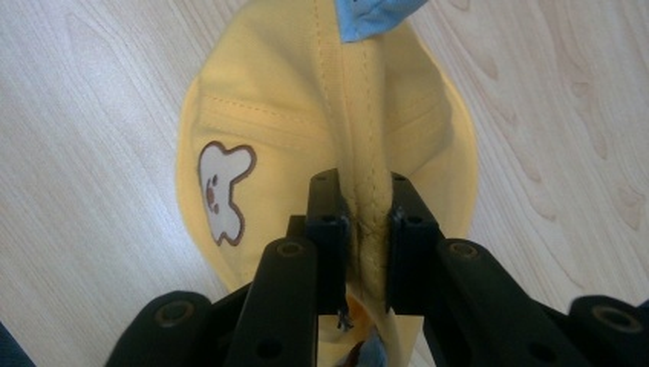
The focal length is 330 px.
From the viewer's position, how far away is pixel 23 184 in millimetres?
192

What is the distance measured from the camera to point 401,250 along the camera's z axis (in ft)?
0.255

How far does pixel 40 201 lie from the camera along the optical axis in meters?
0.194

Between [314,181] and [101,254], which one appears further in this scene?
[101,254]

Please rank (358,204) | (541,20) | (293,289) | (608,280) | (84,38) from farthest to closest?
(608,280) → (541,20) → (84,38) → (358,204) → (293,289)

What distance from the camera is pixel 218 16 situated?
0.199 metres

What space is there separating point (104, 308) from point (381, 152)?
211 mm

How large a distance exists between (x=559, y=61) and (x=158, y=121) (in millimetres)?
278

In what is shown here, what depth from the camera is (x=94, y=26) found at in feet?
0.620

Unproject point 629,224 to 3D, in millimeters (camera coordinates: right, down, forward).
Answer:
(246, 33, 266)

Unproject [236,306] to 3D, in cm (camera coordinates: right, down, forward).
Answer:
(-1.7, 2.5, 6.6)

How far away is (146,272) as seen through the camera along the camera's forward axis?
20.8 centimetres

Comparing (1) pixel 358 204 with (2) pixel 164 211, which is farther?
(2) pixel 164 211

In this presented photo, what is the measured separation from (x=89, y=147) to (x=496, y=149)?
10.51 inches

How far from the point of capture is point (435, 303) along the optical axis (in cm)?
7.4

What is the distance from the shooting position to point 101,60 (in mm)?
191

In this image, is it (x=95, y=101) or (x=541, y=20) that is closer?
(x=95, y=101)

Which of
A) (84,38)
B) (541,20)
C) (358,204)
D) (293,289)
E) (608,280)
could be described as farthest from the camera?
(608,280)

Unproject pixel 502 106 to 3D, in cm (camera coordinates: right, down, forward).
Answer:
(12.8, -5.5, 23.6)

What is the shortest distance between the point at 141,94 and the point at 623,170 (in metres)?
0.352

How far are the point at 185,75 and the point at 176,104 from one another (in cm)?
1.8

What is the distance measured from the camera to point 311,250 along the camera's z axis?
72mm

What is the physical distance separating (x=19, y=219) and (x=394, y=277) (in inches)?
8.86
